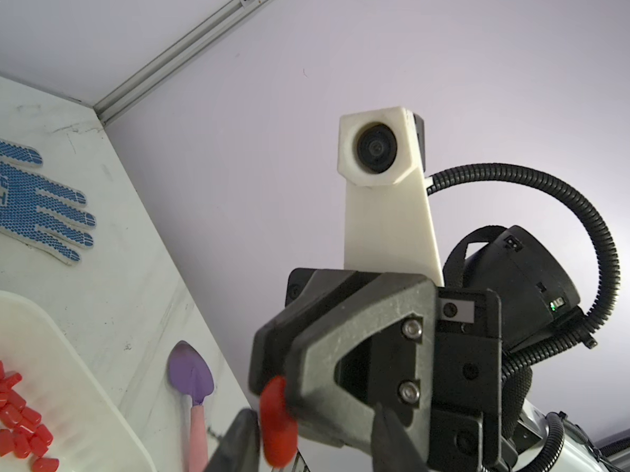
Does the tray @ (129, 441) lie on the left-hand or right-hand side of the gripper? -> Left.
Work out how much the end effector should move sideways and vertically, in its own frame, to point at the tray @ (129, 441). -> Left 7.2 inches and down 9.3 inches.
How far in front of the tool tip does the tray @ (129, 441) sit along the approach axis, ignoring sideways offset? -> Roughly 6.1 inches.
